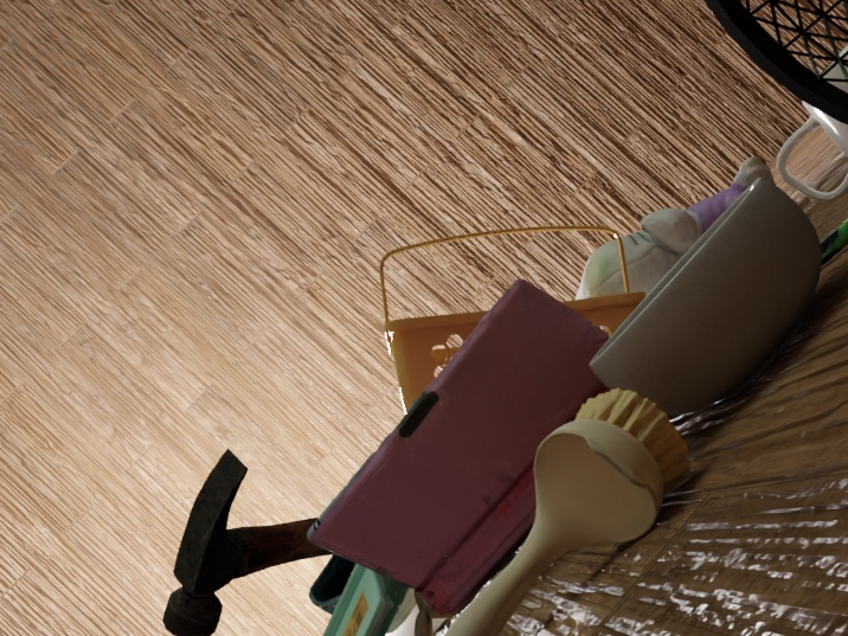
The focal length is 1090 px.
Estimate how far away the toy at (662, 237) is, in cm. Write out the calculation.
Edges: (576, 299), (770, 171)
True span: about 21.1 cm
Span in the image = sqrt((770 - 576)^2 + (299 - 171)^2) = 232 px
Depth = focal length * true span / span in the image = 1090 * 21.1 / 232 = 99.1 cm
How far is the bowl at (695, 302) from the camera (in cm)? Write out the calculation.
Edges: (785, 192), (609, 388)
True span: about 13.4 cm
Span in the image = sqrt((785 - 609)^2 + (388 - 192)^2) = 263 px
Depth = focal length * true span / span in the image = 1090 * 13.4 / 263 = 55.5 cm
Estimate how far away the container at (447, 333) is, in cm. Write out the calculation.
Edges: (383, 334), (626, 253)
True span: about 18.9 cm
Span in the image = sqrt((626 - 383)^2 + (334 - 253)^2) = 256 px
Depth = focal length * true span / span in the image = 1090 * 18.9 / 256 = 80.5 cm
